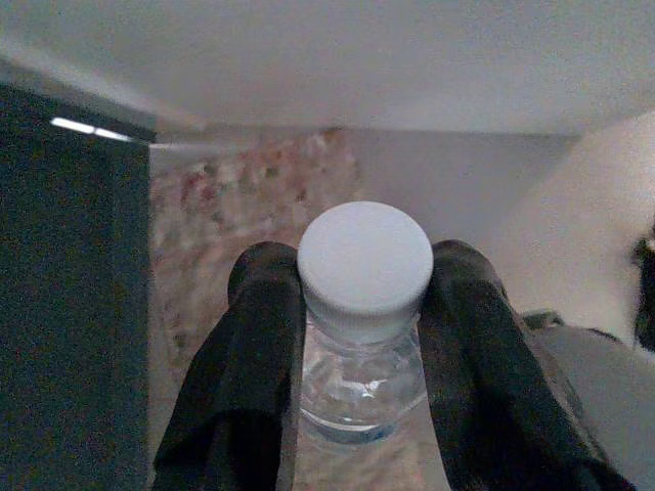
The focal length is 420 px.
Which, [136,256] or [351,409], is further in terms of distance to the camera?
[136,256]

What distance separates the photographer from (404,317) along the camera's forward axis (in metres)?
0.08

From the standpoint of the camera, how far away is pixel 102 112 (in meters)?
0.58

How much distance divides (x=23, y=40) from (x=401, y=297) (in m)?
0.48

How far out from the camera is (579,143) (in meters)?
0.60

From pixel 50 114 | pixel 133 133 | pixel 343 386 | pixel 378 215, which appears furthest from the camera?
pixel 133 133

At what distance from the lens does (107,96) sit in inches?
20.72

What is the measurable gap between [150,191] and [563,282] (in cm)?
68.8

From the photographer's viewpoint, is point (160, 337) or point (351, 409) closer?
point (351, 409)

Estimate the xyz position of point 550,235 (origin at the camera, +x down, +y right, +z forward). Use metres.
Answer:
(-0.012, 0.325, 0.617)

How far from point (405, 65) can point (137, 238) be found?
54.5 cm

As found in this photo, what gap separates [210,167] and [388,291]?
0.68 meters

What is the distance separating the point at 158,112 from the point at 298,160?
22.0cm

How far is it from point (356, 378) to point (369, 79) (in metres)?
0.39

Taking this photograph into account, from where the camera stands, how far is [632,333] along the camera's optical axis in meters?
0.60

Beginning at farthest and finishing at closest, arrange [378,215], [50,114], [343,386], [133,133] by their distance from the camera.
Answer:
[133,133] → [50,114] → [343,386] → [378,215]

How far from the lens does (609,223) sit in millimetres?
600

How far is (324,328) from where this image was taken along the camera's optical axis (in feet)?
0.30

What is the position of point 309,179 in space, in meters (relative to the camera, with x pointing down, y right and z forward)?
(-0.104, -0.036, 0.676)

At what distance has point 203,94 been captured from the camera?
1.751ft

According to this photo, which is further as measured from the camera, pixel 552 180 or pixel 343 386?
pixel 552 180

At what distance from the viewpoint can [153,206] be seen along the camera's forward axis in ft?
2.39

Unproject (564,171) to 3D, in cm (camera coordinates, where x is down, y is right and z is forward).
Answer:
(-10.6, 34.1, 60.6)
